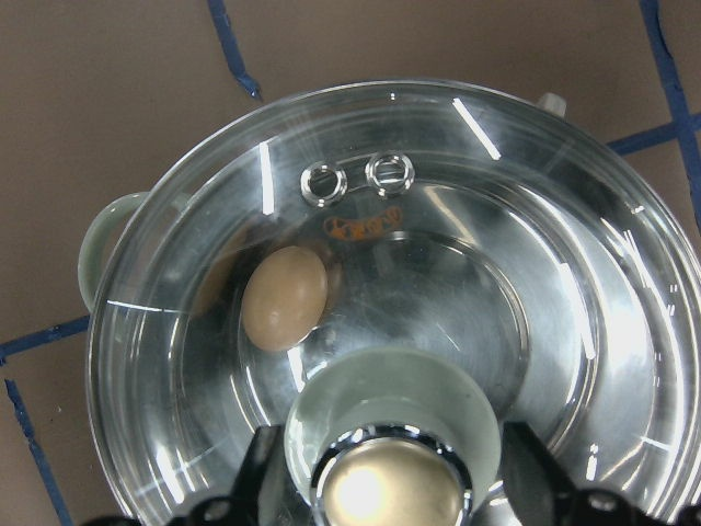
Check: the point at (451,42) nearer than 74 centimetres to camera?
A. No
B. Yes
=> B. Yes
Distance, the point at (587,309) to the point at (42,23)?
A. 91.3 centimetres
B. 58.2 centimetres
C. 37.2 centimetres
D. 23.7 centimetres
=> C. 37.2 centimetres
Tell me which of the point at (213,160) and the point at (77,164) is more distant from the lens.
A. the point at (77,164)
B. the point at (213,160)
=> A. the point at (77,164)
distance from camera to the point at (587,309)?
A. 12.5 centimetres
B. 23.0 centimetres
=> B. 23.0 centimetres
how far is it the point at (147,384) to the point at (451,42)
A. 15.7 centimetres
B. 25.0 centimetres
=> B. 25.0 centimetres
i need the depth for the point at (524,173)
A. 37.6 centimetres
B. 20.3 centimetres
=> B. 20.3 centimetres
